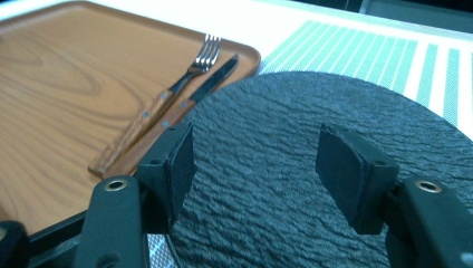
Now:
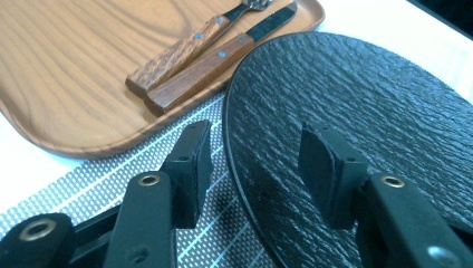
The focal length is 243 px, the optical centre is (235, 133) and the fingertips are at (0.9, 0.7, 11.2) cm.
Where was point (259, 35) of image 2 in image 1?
[201, 94]
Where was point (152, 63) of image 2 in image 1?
[107, 148]
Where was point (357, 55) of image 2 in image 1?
[289, 85]
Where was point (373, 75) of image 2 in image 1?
[307, 98]
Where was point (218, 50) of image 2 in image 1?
[162, 121]
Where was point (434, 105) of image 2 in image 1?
[371, 107]
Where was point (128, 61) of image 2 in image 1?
[93, 152]
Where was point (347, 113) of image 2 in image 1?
[285, 140]
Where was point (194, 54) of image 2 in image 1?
[143, 130]
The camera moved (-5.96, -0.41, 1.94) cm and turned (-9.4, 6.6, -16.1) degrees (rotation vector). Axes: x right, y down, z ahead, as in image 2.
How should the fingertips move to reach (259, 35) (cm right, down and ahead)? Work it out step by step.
Same point in image 1: (201, 94)
Lens distortion: small
Without the rotation = (201, 94) rotated by (9.4, -6.6, 16.1) degrees = (189, 38)
Shift in x = 189 - 259 = -70 px
Pixels from centre = 189 - 235 = -46 px
Depth = (focal length * move right - pixels from centre * move ahead) / shift = (243 * (-5.96) - (-46) * 1.94) / (-70) = (-1448.28 - (-89.24)) / (-70) = -1359.04 / (-70) = 19.4 cm
Right of the camera = (x - centre x) * depth / focal length = (259 - 235) * 19.4 / 243 = 1.9 cm
Down from the camera = (y - centre y) * depth / focal length = (35 - 133) * 19.4 / 243 = -7.8 cm
From the fingertips = (right, down, depth) - fingertips = (1.9, -7.8, 19.4) - (0.9, 0.7, 11.2) = (1.0, -8.5, 8.2) cm
Is that point where the fingertips would close? no
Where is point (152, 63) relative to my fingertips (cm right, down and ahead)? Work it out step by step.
Same point in image 1: (107, 148)
Lens distortion: small
Without the rotation = (107, 148) rotated by (9.4, -6.6, 16.1) degrees = (73, 65)
Shift in x = 73 - 152 = -79 px
Pixels from centre = 73 - 235 = -162 px
Depth = (focal length * move right - pixels from centre * move ahead) / shift = (243 * (-5.96) - (-162) * 1.94) / (-79) = (-1448.28 - (-314.28)) / (-79) = -1134 / (-79) = 14.4 cm
Right of the camera = (x - centre x) * depth / focal length = (152 - 235) * 14.4 / 243 = -4.9 cm
Down from the camera = (y - centre y) * depth / focal length = (63 - 133) * 14.4 / 243 = -4.1 cm
From the fingertips = (right, down, depth) - fingertips = (-4.9, -4.1, 14.4) - (0.9, 0.7, 11.2) = (-5.8, -4.8, 3.2) cm
Is that point where the fingertips would close? no
